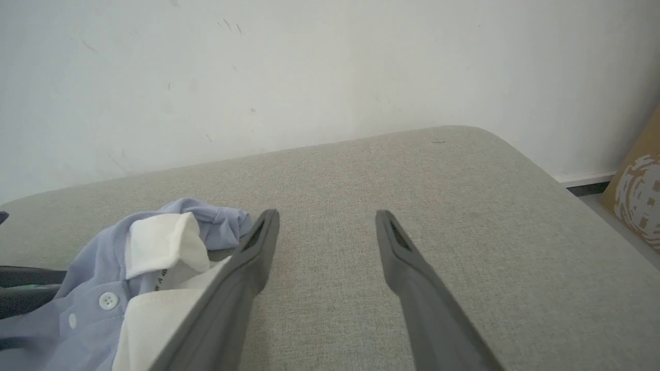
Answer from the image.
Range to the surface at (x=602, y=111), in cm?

Looks like 59.0 cm.

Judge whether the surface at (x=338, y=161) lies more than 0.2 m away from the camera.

Yes

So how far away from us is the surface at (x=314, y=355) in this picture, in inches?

It's roughly 7.4 in from the lens.

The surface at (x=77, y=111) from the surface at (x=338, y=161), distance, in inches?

Best guess: 24.0 in.

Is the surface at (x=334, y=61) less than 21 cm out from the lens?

No

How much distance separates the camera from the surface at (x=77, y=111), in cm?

54.6 cm or so.

